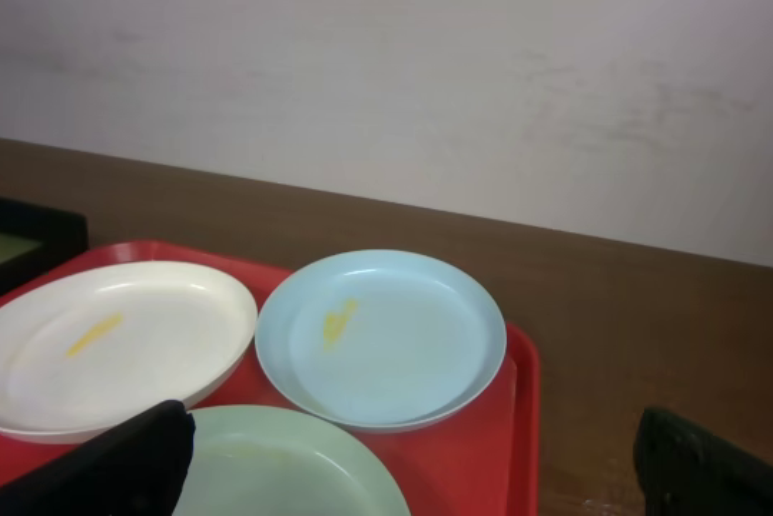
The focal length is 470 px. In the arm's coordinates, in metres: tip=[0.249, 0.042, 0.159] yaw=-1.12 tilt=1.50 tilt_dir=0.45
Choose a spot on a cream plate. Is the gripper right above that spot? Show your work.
Cream plate: pixel (93, 344)
Where the gripper would land: below the picture
Error right in the picture ~ -0.221 m
Error up in the picture ~ 0.196 m
Picture right, in the arm's axes = (cos(yaw), sin(yaw)) = (cos(-1.12), sin(-1.12)) = (0.436, -0.900)
Picture up, in the arm's axes = (-sin(yaw), cos(yaw)) = (0.900, 0.436)
Move = error right * picture right + error up * picture up = -0.221 * (0.436, -0.900) + 0.196 * (0.900, 0.436) = (0.080, 0.284) m
Goal = tip + move = (0.249, 0.042) + (0.080, 0.284) = (0.329, 0.326) m
Distance to move = sqrt(0.080**2 + 0.284**2) = 0.295 m
Lined up (within 0.02 m)? 0.295 >= 0.02, so no
